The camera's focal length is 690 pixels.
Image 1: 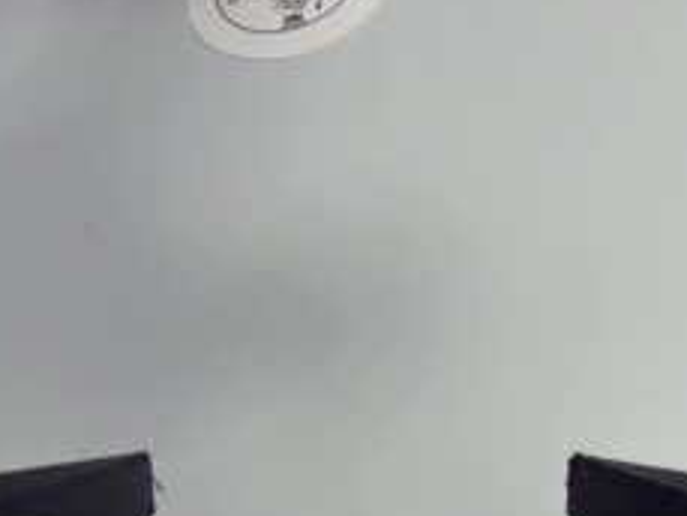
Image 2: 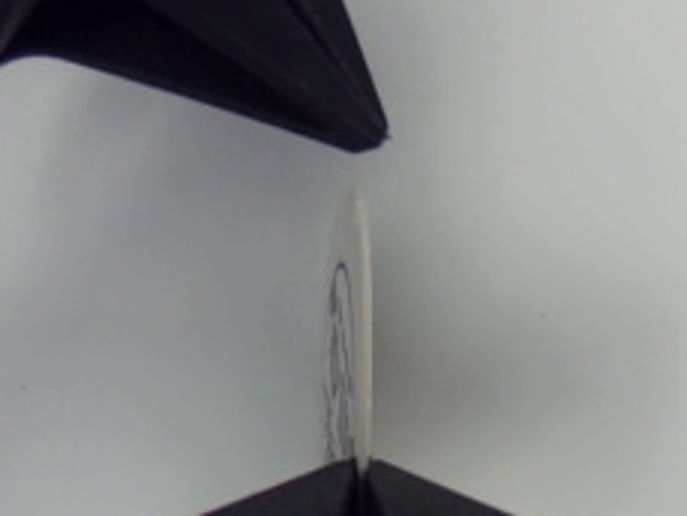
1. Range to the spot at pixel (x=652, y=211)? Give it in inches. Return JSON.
{"value_in": 6.7}
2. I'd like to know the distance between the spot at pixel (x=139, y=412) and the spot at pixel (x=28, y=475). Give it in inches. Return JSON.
{"value_in": 2.8}
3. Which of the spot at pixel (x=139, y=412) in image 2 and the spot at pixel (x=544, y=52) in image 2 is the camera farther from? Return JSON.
{"value": "spot at pixel (x=139, y=412) in image 2"}
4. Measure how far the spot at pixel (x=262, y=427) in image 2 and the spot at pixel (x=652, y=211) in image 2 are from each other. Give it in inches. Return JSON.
{"value_in": 5.2}
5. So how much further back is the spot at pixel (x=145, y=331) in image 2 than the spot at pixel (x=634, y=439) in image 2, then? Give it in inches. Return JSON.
{"value_in": 3.1}
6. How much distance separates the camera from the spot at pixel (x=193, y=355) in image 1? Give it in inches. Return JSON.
{"value_in": 10.1}
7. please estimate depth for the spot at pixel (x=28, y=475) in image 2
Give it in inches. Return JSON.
{"value_in": 9.9}
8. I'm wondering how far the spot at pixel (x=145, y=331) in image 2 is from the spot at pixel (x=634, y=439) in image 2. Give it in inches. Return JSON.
{"value_in": 6.5}
